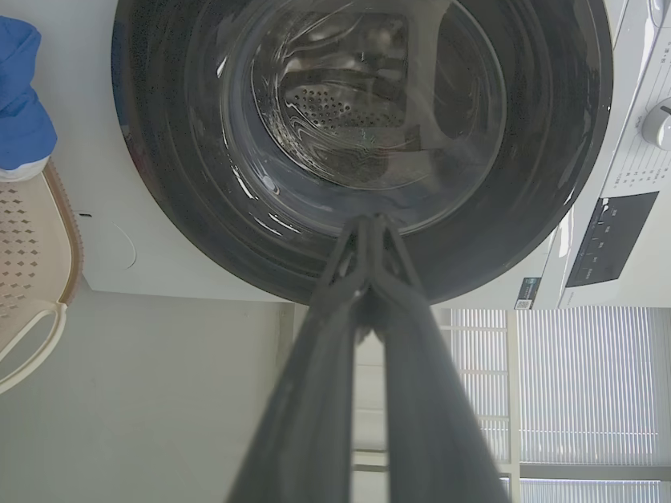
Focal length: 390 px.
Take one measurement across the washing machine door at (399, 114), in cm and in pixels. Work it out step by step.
Real span ≈ 48.4 cm
Edge pixels: (127, 114), (608, 114)
Span in the image = 608 - 127 = 481 px
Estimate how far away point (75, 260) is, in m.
0.46
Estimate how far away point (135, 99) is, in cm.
39.5
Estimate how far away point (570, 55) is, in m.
0.36
